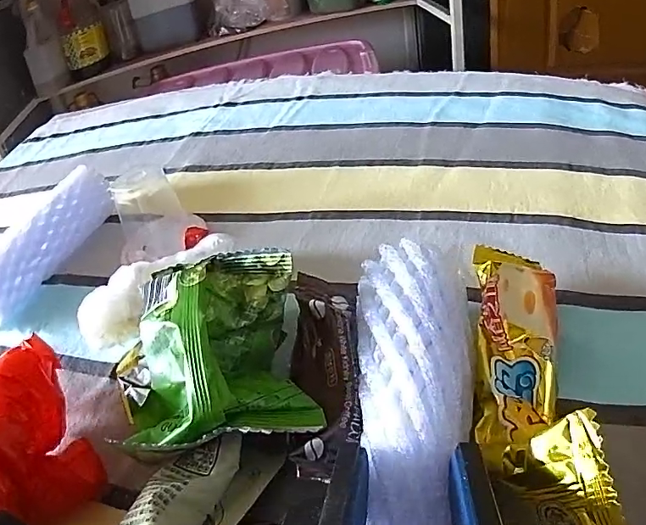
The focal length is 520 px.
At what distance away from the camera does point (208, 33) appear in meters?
1.189

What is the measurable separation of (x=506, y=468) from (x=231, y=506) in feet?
0.250

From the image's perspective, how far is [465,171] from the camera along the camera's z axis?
267 mm

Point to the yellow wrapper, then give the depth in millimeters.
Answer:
[526, 389], 138 millimeters

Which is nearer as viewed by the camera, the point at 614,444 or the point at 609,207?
the point at 614,444

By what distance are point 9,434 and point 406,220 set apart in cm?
18.7

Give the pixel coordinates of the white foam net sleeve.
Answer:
[412, 389]

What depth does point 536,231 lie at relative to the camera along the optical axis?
21.8 centimetres

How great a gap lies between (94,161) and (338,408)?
32.4cm

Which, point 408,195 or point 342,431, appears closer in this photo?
point 342,431

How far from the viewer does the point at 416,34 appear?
1.276 meters

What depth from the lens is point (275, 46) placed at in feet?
4.034

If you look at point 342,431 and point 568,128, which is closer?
point 342,431

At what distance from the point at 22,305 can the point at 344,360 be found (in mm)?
191

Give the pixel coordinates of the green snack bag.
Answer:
[217,355]

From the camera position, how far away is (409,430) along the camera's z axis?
0.119 meters

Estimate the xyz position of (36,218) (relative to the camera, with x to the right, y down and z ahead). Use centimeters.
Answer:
(-15.6, -2.8, 25.2)

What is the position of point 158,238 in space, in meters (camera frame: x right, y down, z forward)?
(-0.086, -0.014, 0.264)

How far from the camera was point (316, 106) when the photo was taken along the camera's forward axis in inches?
14.61

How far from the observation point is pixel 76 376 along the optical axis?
20.3cm
